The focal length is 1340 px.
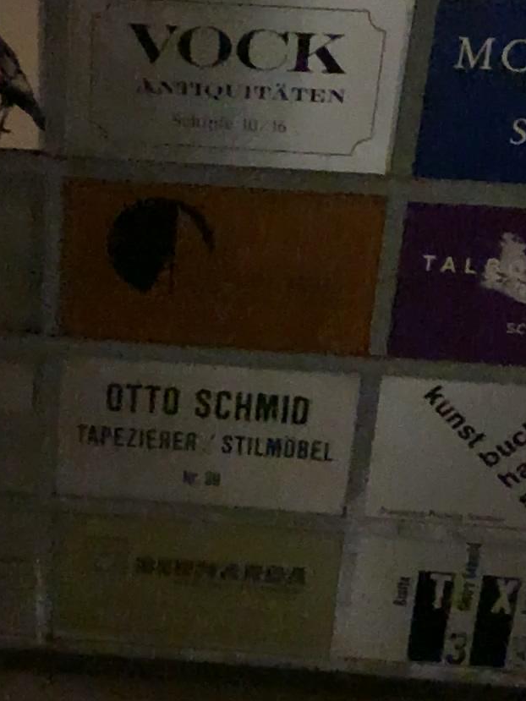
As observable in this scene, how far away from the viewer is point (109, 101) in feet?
4.38

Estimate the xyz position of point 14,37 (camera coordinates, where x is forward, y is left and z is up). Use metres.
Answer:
(1.30, 0.24, 0.31)

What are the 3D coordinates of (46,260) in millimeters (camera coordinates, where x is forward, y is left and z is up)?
(1407, 229, 96)

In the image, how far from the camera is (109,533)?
1551 millimetres

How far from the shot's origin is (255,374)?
4.80 feet

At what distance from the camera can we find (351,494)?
1.53m

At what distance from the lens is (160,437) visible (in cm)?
150

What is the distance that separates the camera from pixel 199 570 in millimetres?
1576

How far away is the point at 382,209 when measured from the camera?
1386 mm

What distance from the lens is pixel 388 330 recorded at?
144 cm

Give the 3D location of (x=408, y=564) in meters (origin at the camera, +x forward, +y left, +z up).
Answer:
(1.58, -0.17, -0.25)

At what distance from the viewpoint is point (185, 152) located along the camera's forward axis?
136cm
